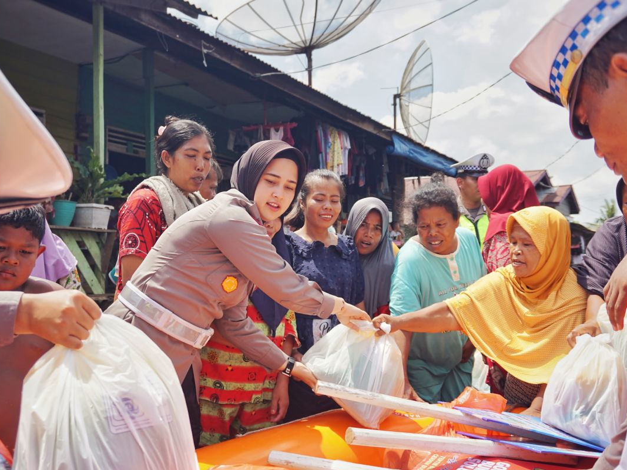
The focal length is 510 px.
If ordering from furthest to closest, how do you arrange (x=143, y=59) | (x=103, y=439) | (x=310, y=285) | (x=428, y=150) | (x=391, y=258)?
(x=428, y=150) > (x=143, y=59) > (x=391, y=258) > (x=310, y=285) > (x=103, y=439)

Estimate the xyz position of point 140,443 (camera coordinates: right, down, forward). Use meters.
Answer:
(-0.39, 0.47, 1.16)

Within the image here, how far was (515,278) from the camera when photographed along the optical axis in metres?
2.87

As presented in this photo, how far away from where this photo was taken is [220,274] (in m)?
2.08

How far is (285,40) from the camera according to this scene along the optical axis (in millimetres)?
8572

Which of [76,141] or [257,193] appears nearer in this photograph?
[257,193]

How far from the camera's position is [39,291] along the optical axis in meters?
1.95

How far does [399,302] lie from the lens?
3.20 m

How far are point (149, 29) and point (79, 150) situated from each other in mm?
2110

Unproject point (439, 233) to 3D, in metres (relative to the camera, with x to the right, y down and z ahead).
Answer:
(0.85, -0.01, 3.45)

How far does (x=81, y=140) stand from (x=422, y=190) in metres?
5.36

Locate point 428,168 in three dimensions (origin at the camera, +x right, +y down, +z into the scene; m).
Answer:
(2.78, -1.61, 12.33)

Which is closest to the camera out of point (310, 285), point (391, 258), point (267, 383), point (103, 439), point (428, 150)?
point (103, 439)

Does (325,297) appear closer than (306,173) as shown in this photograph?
Yes

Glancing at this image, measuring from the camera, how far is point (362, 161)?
31.9ft

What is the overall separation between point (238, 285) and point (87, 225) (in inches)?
141

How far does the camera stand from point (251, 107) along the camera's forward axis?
8.53m

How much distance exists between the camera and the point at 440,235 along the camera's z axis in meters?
3.45

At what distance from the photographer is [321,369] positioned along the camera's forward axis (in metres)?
2.45

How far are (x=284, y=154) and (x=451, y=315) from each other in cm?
126

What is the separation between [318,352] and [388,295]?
1087mm

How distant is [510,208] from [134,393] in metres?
3.42

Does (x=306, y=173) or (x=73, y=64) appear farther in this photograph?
(x=73, y=64)
